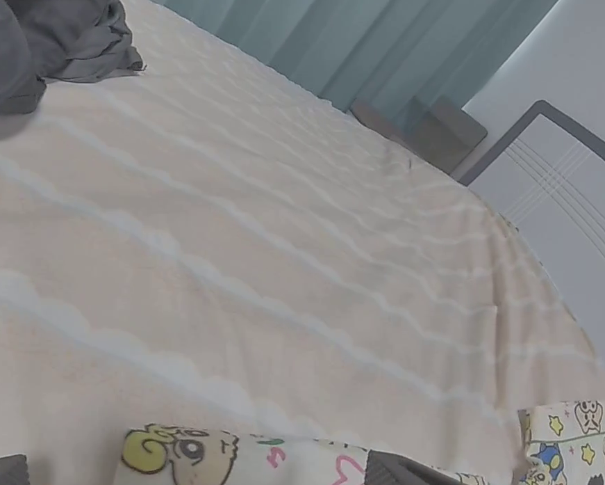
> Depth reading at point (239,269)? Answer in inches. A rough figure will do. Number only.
9
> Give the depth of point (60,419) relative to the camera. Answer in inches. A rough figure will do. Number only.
4
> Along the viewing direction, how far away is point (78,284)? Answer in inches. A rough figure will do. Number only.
6
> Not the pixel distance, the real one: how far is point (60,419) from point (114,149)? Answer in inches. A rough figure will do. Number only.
8
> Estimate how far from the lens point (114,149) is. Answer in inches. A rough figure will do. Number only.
10
